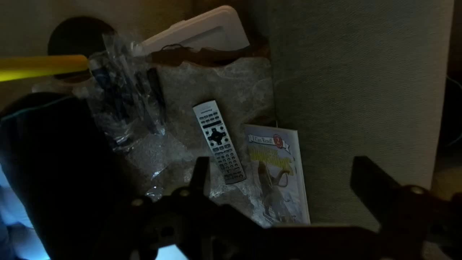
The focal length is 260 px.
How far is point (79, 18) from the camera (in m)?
1.03
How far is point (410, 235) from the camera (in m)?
0.08
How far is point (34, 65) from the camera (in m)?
0.82
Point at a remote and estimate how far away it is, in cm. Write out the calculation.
Location: (207, 113)
Endpoints: (203, 103), (237, 182)
Size in pixels = √((237 − 203)² + (182 − 103)²) = 86 px
Physical size ≈ 18.8 cm
Distance from the camera = focal length × physical size / size in pixels = 260 × 18.8 / 86 = 56.8 cm
